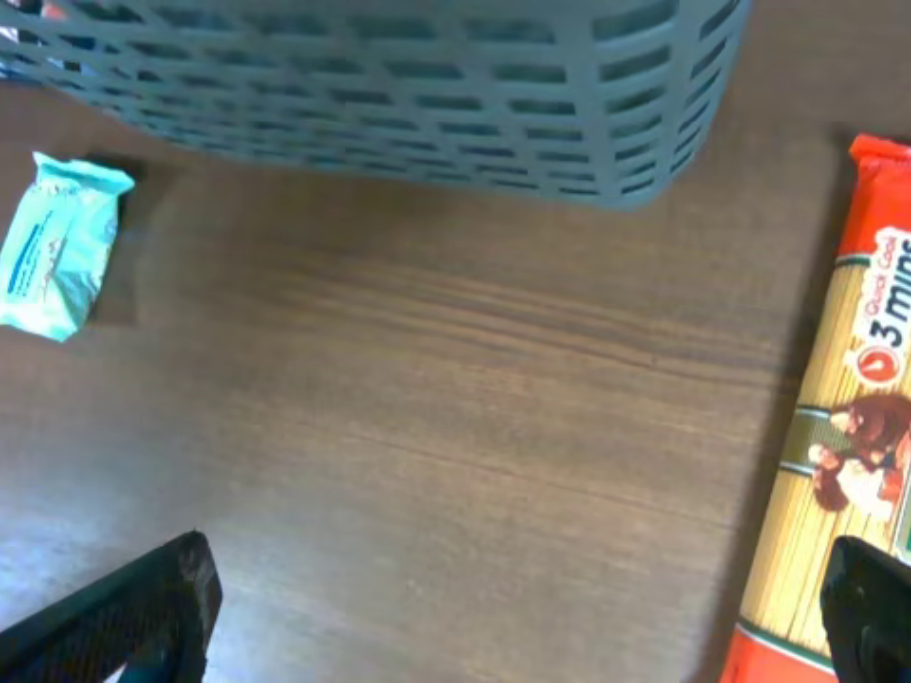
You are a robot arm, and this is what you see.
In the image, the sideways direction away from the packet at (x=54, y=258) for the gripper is right.
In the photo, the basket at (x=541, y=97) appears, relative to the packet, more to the right.
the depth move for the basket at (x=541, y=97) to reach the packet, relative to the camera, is farther
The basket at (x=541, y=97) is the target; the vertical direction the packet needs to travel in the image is up.
